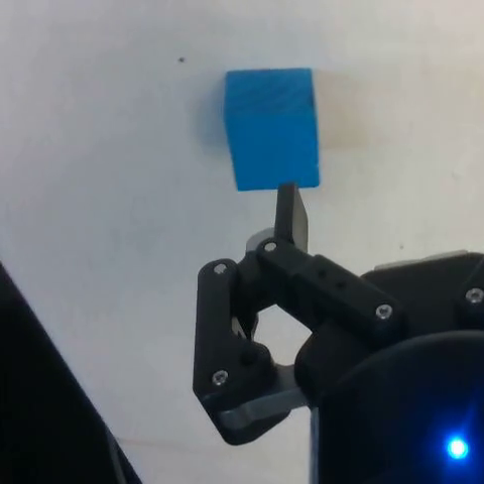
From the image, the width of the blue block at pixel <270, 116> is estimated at 4.8 cm.
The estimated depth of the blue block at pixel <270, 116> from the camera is 31.9 cm.
